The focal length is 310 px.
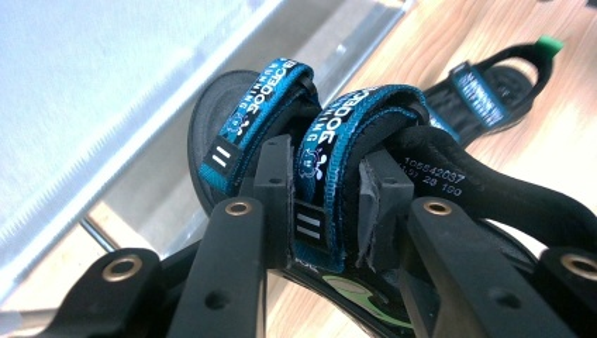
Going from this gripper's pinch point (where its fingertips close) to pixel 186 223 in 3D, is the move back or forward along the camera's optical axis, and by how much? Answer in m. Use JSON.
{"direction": "forward", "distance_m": 0.224}

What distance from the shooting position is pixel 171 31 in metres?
0.377

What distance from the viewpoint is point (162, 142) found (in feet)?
1.205

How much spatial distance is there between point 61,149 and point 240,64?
0.774ft

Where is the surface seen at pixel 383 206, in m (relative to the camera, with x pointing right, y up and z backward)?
(0.023, -0.010, -0.083)

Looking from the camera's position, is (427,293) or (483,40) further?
(483,40)

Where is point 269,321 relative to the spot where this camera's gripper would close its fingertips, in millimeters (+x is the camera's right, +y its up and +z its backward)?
(-33, -151, -185)

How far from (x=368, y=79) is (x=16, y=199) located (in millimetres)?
440

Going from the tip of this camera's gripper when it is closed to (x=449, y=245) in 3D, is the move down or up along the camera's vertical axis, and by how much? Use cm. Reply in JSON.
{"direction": "down", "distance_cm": 2.1}

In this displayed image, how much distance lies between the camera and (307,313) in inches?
11.55

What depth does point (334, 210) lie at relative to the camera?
0.096m

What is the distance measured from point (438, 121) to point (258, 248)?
0.863ft

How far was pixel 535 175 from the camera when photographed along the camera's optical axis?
12.63 inches

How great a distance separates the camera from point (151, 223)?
335 millimetres

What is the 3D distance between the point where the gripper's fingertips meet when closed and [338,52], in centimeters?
32.3

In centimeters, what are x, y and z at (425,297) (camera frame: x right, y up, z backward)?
(2.9, -3.0, -7.0)

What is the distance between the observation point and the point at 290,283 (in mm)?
302

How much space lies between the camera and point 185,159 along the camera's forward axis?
358mm

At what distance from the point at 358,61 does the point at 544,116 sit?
22.0cm

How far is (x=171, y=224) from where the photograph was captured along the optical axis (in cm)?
33.3

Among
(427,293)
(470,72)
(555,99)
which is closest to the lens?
(427,293)

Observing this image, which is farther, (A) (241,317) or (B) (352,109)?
(B) (352,109)

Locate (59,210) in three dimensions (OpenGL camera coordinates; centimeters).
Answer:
(-27.4, -4.7, -34.8)

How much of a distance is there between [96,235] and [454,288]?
14.88 inches

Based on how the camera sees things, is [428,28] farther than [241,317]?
Yes

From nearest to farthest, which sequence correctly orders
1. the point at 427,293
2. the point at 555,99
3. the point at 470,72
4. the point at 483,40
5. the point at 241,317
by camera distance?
the point at 241,317 < the point at 427,293 < the point at 470,72 < the point at 555,99 < the point at 483,40

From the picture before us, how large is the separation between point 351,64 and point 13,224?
0.438 metres
